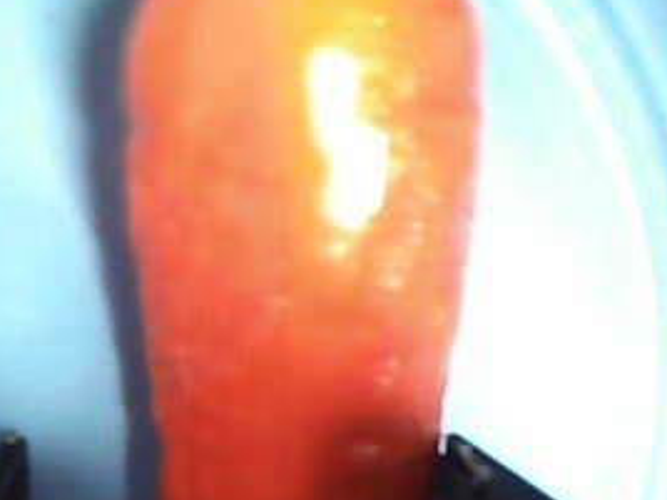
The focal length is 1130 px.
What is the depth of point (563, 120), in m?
0.174
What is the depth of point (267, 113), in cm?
11.6
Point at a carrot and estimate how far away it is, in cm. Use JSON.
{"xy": [304, 58], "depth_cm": 11.5}
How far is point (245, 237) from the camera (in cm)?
11.8
